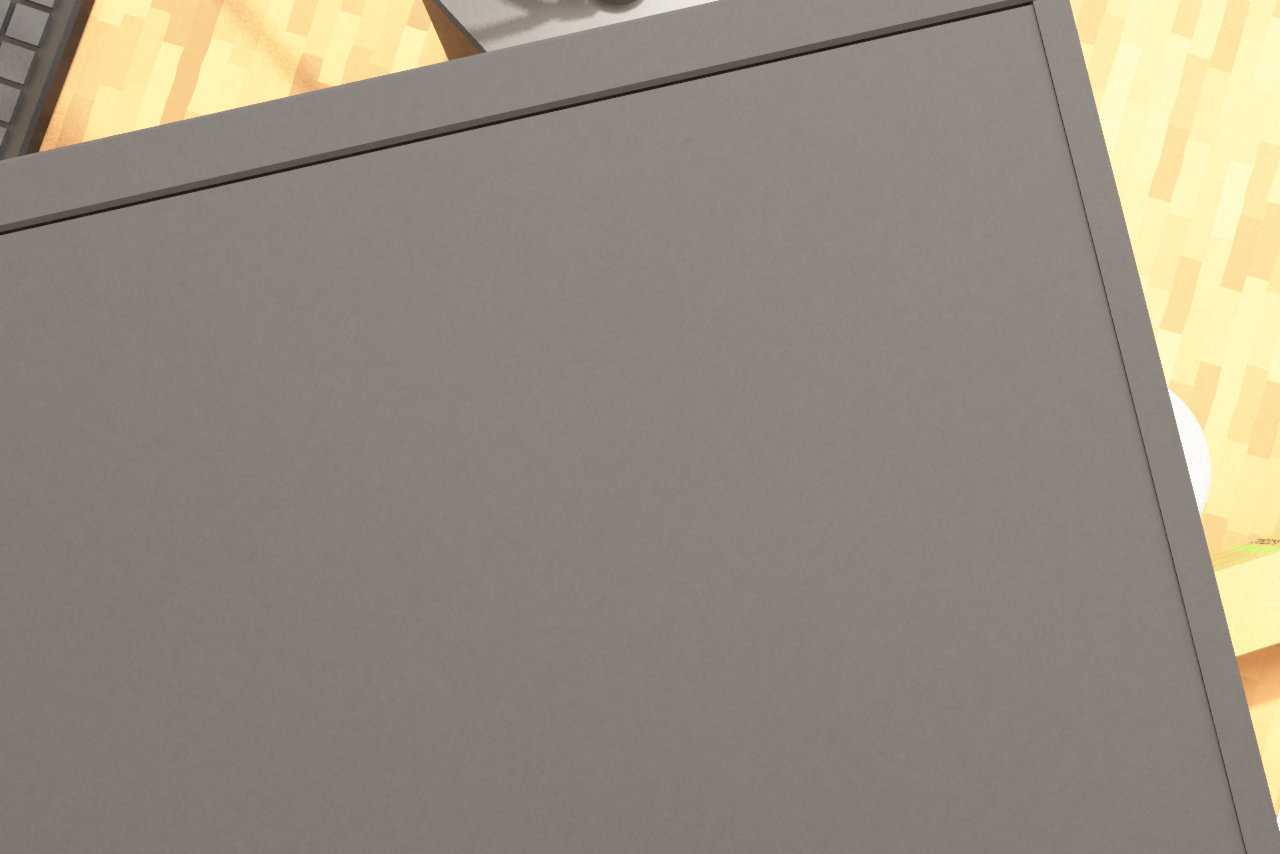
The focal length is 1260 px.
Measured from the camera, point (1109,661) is 242 mm away.
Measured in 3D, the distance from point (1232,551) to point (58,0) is 596 mm.
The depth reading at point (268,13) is 600 mm.
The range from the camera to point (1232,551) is 572 mm.
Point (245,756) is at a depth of 241 mm.
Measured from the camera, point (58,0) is 586 mm away.
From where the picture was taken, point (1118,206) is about 246 mm away.
